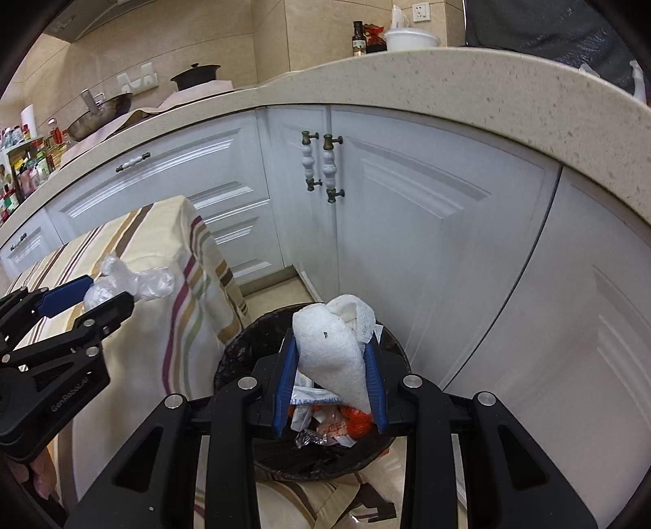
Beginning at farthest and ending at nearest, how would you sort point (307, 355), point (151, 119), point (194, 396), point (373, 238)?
point (151, 119) → point (373, 238) → point (194, 396) → point (307, 355)

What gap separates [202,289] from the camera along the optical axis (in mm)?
308

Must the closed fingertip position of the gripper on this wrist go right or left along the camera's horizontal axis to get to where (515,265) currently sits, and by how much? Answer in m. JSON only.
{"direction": "right", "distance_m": 0.157}

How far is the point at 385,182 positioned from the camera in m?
0.30

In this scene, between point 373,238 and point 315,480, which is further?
point 373,238

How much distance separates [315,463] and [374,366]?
261mm

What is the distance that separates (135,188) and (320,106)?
0.59m

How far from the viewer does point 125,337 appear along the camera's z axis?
0.517 feet

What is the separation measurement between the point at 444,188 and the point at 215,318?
337 millimetres

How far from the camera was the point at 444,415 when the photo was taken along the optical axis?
5.8 cm

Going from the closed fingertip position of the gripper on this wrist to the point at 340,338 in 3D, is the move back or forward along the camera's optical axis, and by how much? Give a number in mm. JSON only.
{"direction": "back", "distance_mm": 26}

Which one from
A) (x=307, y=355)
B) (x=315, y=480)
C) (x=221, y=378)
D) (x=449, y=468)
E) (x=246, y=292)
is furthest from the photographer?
(x=246, y=292)

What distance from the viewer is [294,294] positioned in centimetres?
101.8

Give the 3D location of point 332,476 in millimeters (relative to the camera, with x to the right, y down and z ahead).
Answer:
(4, 222, 208)

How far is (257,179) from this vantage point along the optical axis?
2.440 ft

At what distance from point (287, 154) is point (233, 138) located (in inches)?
7.80

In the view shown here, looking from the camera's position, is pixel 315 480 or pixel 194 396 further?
pixel 194 396

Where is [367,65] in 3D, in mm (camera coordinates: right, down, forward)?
(39, -208, 183)

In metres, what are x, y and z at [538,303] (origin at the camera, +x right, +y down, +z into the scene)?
(0.176, 0.025, 0.154)

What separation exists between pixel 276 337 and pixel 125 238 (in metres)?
0.30

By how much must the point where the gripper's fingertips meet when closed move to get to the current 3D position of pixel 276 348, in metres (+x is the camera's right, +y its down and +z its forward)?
(-0.091, 0.093, 0.283)

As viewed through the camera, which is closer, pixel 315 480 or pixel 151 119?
pixel 315 480

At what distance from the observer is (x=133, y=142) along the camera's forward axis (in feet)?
1.49

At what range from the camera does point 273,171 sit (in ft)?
2.42

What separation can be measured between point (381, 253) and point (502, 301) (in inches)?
7.96

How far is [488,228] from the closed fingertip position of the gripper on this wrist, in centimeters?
16.8

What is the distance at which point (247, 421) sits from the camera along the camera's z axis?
62 millimetres
